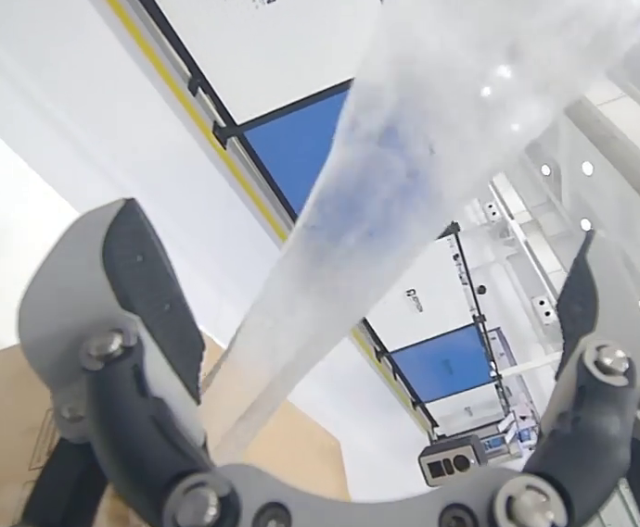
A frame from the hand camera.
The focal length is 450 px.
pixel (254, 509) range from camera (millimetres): 67
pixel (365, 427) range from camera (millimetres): 3538
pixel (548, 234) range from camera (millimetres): 6569
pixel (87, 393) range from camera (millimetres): 78
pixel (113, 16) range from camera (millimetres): 1917
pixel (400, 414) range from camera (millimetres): 4638
